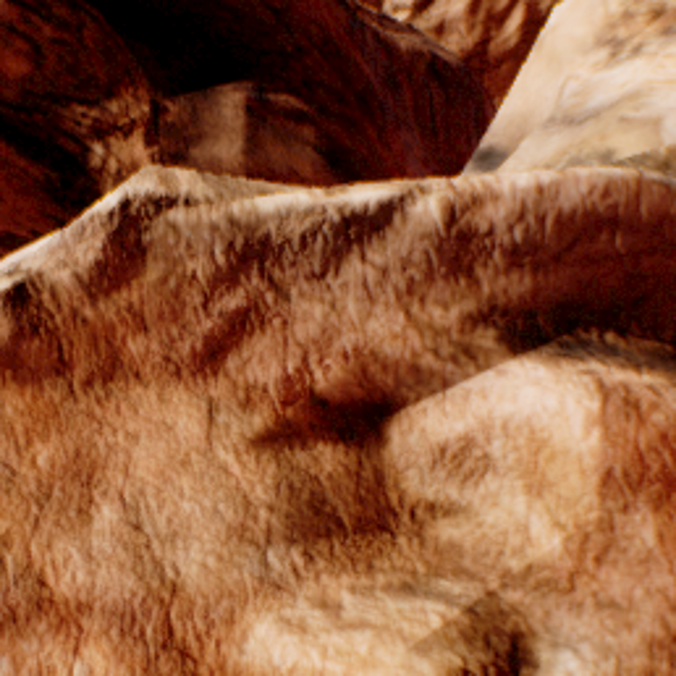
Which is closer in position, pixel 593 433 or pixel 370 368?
pixel 593 433

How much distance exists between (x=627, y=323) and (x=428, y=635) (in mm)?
1915

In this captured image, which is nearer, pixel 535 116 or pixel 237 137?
pixel 535 116

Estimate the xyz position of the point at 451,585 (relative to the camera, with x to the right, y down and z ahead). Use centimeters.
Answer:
(58, 132, 450)

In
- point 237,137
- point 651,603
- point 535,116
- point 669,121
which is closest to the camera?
point 651,603

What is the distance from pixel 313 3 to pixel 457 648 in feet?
31.5

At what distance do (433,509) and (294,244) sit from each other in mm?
1707

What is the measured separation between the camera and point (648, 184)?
476cm

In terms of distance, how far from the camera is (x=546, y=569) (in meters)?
4.37

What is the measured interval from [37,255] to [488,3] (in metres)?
34.0

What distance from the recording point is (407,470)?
16.4ft

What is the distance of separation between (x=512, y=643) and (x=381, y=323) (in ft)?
6.11

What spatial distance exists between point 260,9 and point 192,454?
26.6ft

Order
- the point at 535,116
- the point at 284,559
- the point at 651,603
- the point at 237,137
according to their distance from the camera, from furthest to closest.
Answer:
the point at 237,137 → the point at 535,116 → the point at 284,559 → the point at 651,603

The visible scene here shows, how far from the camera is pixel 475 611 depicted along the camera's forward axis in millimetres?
4386

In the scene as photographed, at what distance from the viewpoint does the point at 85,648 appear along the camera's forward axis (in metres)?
4.38

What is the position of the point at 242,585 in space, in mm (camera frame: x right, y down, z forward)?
(-546, 1439, 4702)

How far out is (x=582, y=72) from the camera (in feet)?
21.6

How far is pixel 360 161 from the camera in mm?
11147

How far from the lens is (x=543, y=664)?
4.32 metres

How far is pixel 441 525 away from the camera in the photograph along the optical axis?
15.9ft

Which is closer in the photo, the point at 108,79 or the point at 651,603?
the point at 651,603

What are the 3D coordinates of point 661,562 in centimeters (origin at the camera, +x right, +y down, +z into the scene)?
(151, 111, 434)
